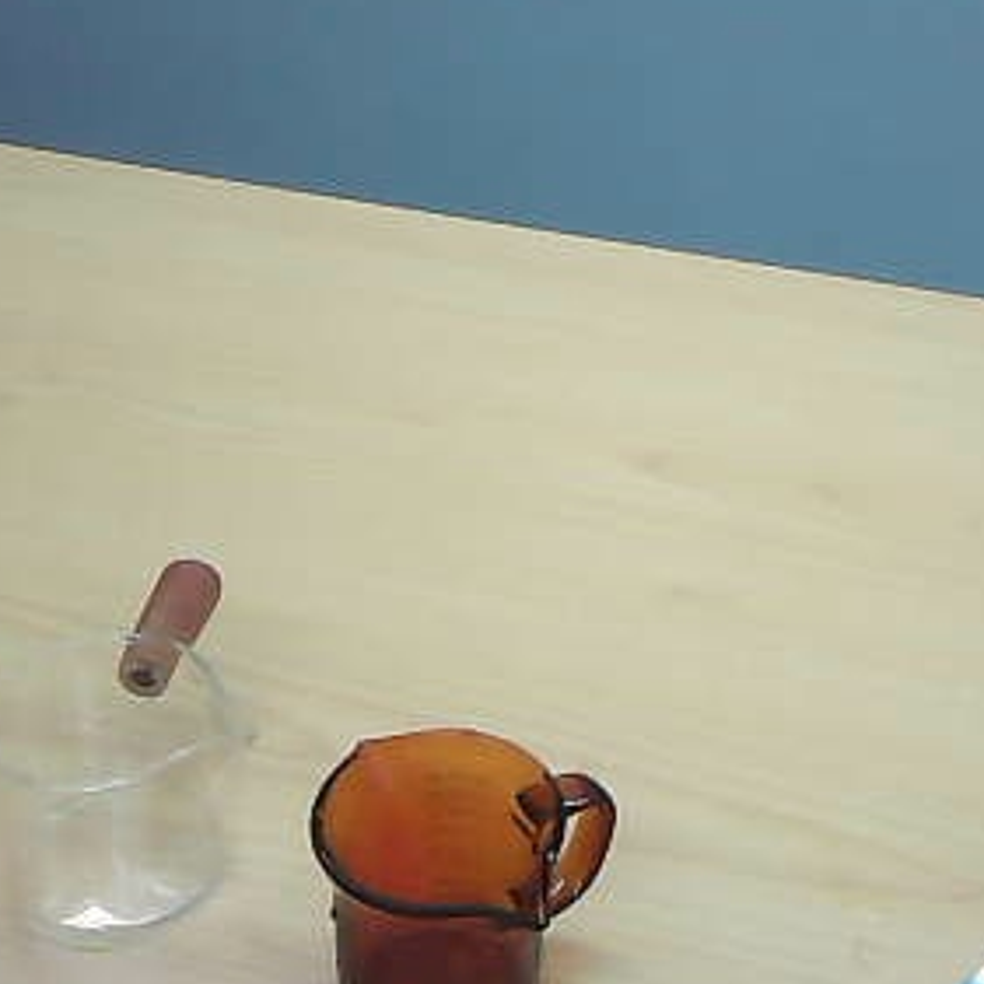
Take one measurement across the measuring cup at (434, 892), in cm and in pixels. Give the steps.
Physical span ≈ 6.2 cm
Edge pixels: (308, 829), (540, 945)
Span in pixels = √((540 − 308)² + (945 − 829)²) = 259 px
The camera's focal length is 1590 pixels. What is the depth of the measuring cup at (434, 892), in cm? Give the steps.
Depth = focal length × physical span / span in pixels = 1590 × 6.2 / 259 = 38.1 cm
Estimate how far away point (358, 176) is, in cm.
204.1
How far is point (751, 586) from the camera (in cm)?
55.4
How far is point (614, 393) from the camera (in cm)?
65.9
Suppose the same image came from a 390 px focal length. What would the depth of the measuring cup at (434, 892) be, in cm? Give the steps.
Depth = focal length × physical span / span in pixels = 390 × 6.2 / 259 = 9.3 cm
